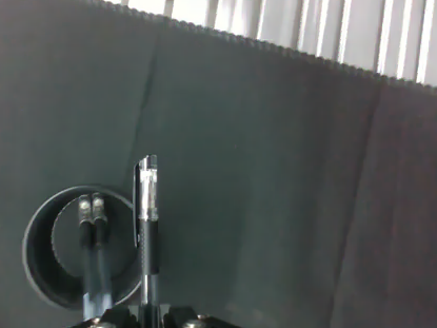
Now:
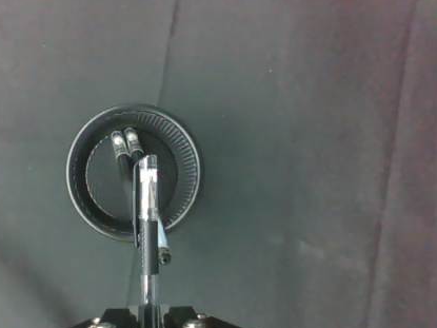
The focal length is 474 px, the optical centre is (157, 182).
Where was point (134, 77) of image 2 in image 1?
[104, 144]
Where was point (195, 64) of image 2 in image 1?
[163, 135]
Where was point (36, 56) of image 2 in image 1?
[13, 120]
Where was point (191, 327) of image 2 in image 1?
on the gripper
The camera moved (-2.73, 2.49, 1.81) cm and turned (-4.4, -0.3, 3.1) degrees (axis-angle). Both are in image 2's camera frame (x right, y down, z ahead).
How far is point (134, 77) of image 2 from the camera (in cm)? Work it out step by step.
Match in image 1: (104, 144)
Lens distortion: small
Corrected for the turn = (104, 144) rotated by (4.4, 0.3, -3.1) degrees = (103, 110)
Shift in y = 110 - 77 = 33 px
Pixels from centre = 110 - 182 = -72 px
Depth = (focal length * move down - pixels from centre * move ahead) / shift = (474 * 2.49 - (-72) * 1.81) / 33 = (1180.26 - (-130.32)) / 33 = 1310.58 / 33 = 39.7 cm
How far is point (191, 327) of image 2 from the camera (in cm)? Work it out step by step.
Match in image 1: it moves with the camera, so can't triangulate
Depth ≈ 13.3 cm
